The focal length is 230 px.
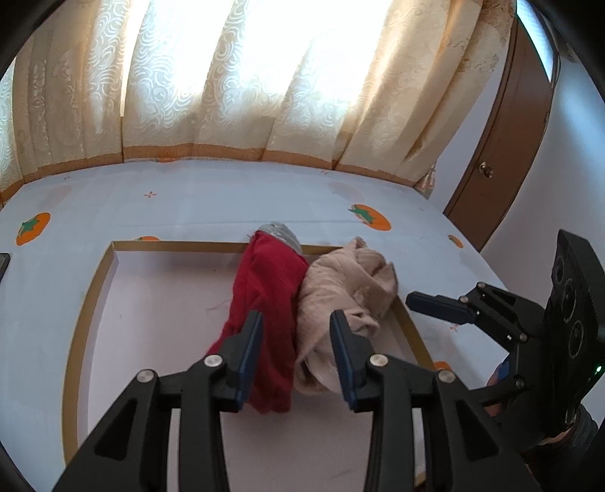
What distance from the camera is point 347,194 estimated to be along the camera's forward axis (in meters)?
0.445

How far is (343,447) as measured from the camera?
0.128 meters

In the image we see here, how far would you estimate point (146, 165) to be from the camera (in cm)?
35.3

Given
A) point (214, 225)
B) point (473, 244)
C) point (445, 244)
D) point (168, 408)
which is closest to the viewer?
point (168, 408)

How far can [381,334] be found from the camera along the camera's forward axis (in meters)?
0.214

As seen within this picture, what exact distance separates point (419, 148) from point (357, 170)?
200mm

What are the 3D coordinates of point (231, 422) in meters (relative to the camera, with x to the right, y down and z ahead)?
(-0.046, 0.116, 0.128)

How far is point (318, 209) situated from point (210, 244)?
205 millimetres

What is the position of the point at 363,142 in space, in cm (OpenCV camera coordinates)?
(15.6, -27.1, 48.5)

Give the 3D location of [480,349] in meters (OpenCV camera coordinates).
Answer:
(0.250, 0.125, 0.223)

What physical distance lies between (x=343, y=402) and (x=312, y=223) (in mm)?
242

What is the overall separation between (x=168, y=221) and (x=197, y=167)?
18.1 centimetres

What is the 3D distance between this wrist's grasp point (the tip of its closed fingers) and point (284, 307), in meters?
0.026

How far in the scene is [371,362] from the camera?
3.03 inches

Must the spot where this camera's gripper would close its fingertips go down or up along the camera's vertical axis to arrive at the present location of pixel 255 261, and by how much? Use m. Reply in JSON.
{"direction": "up", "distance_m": 0.032}

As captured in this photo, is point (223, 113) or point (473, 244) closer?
point (223, 113)

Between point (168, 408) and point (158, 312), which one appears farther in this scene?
point (158, 312)

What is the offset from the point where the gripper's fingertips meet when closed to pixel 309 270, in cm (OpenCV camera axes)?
(1.1, -2.4, 6.2)

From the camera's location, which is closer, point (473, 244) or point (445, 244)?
point (445, 244)

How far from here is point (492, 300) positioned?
14.5cm

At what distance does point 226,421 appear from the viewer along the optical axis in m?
0.127

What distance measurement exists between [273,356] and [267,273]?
0.191 ft

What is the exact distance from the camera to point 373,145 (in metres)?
0.494

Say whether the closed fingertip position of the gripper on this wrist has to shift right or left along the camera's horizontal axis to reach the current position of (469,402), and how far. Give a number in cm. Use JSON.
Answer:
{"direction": "right", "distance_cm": 6.0}

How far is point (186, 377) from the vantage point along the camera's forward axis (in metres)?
0.065

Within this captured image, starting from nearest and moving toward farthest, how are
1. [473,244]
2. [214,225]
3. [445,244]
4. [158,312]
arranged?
[158,312]
[214,225]
[445,244]
[473,244]

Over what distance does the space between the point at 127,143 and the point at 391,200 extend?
0.586 m
